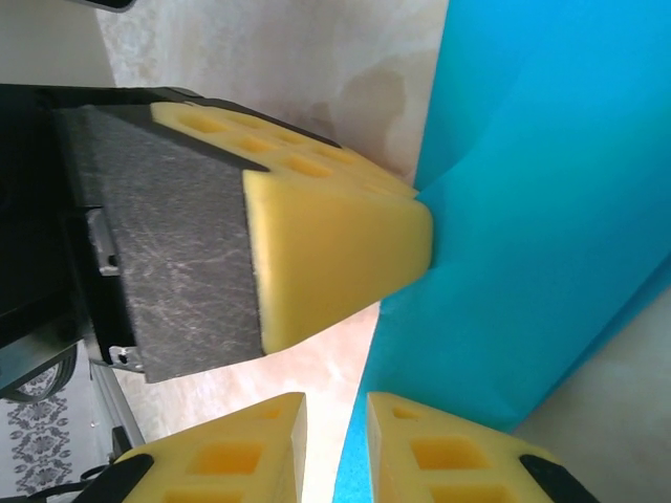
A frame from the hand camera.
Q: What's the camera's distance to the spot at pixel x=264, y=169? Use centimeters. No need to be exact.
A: 7 cm, roughly.
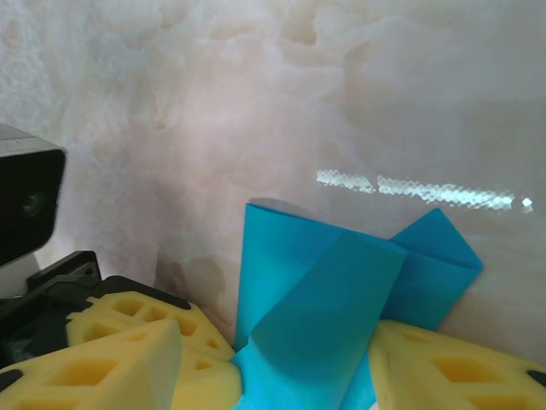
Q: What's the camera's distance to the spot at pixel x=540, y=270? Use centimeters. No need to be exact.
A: 7 cm, roughly.
